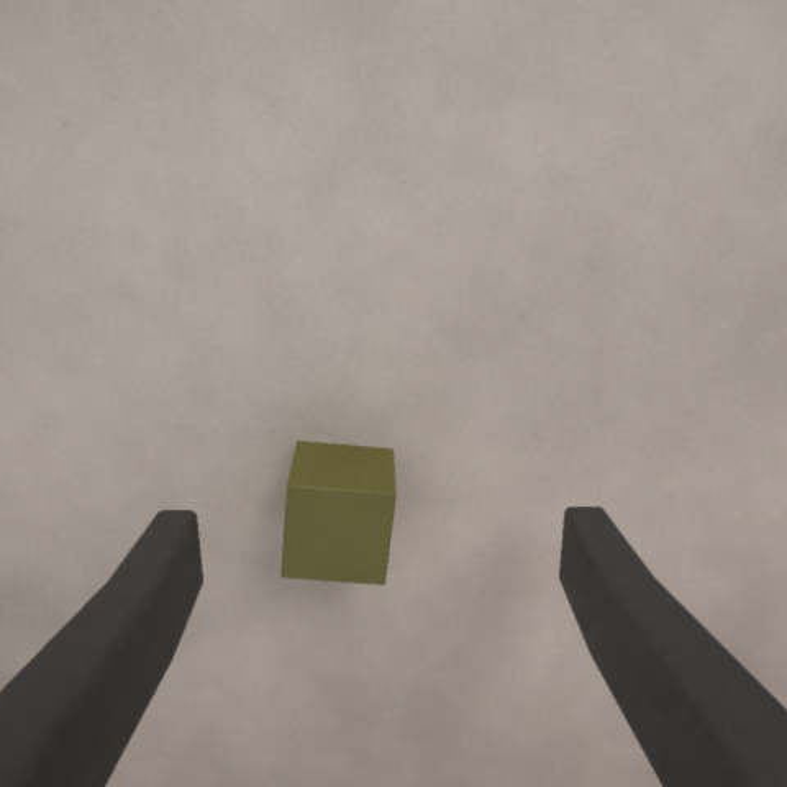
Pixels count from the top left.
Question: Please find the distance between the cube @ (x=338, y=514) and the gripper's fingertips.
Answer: 1.1 cm

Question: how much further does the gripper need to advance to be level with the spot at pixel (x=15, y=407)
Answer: 2.3 cm

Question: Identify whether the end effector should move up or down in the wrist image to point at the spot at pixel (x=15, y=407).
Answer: up

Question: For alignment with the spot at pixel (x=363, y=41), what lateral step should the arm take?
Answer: left by 0.3 cm

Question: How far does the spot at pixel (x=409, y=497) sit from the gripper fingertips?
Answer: 2.5 cm

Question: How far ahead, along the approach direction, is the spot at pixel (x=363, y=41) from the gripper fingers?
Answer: 2.2 cm

